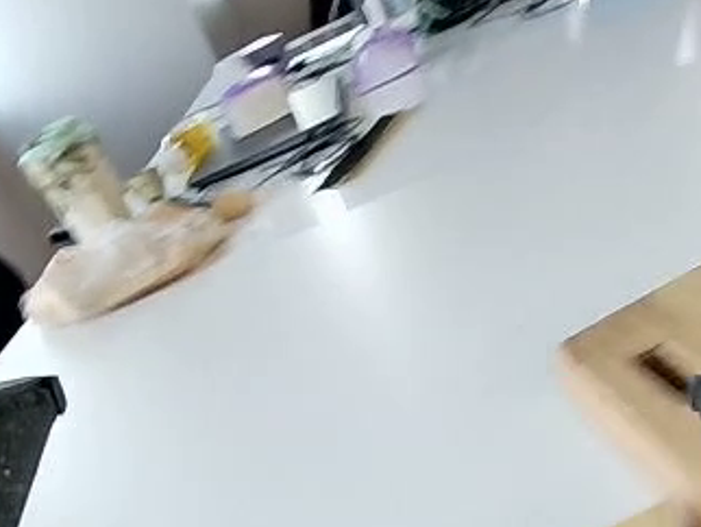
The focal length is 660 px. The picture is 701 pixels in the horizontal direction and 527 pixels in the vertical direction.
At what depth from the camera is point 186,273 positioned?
25.90 inches

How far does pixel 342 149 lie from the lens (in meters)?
0.80

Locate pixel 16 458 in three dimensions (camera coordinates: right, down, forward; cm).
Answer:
(-4.4, 2.5, 8.4)

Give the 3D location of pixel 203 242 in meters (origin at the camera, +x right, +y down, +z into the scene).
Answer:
(-0.149, -0.020, 0.677)

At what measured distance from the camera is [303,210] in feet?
2.28

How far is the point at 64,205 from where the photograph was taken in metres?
0.73

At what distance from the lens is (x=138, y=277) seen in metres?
0.63

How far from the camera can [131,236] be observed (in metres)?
0.68

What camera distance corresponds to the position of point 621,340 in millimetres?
253

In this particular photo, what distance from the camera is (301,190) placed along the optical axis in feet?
2.47

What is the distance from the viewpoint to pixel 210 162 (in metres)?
0.96
